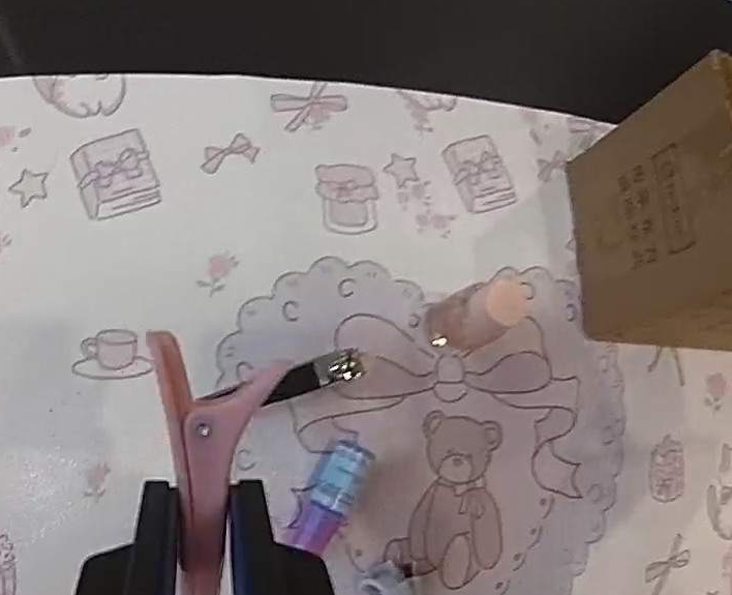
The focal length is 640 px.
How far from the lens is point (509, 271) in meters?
0.341

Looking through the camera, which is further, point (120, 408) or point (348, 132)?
point (348, 132)

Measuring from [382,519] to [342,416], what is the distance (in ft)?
0.175

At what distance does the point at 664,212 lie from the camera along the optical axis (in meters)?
0.276

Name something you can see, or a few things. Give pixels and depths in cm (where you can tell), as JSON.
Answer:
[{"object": "small tube", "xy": [328, 495], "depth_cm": 26.8}, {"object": "floral printed mat", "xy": [2, 376], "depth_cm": 24.7}, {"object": "slim pink hair clip", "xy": [195, 438]}]

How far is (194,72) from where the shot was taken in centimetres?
30.8

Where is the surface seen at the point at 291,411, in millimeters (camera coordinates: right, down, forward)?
(-34, 52, 287)

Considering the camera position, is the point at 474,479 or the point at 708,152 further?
the point at 474,479

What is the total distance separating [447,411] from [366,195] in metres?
0.114

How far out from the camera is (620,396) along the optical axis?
35.0 cm

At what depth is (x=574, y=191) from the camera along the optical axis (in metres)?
0.358

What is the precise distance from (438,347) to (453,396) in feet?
0.084

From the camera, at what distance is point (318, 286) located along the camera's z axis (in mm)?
305

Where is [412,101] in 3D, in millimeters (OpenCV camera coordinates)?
(29, -107, 345)

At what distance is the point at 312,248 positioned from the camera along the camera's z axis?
1.010 ft

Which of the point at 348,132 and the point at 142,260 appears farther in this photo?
the point at 348,132

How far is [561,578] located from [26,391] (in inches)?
11.58

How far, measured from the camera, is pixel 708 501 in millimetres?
363
